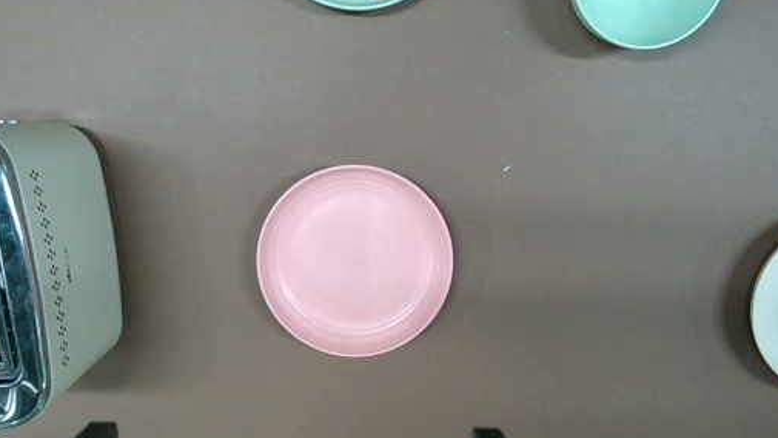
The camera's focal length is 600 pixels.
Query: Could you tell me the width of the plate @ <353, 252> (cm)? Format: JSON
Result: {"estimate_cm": 19.9}
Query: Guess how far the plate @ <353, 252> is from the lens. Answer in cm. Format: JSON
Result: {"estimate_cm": 62.5}
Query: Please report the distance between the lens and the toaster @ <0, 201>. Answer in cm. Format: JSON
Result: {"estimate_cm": 45.5}
